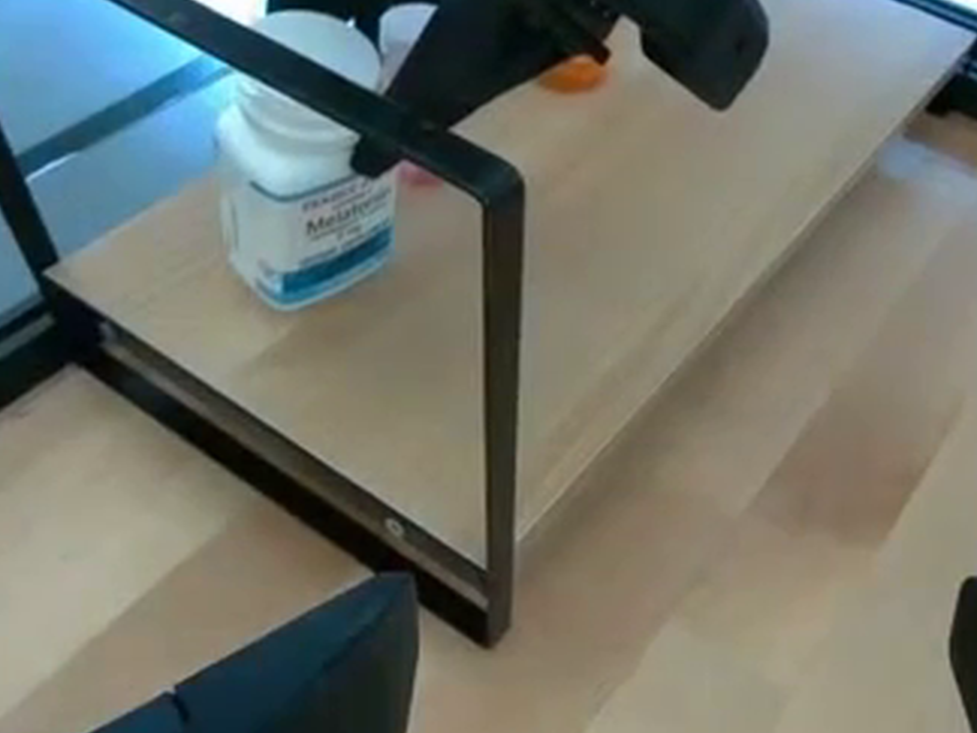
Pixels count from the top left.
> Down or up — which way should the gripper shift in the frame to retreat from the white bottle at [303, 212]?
down
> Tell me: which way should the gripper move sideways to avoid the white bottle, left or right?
right
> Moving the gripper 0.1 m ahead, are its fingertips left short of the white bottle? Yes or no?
Yes
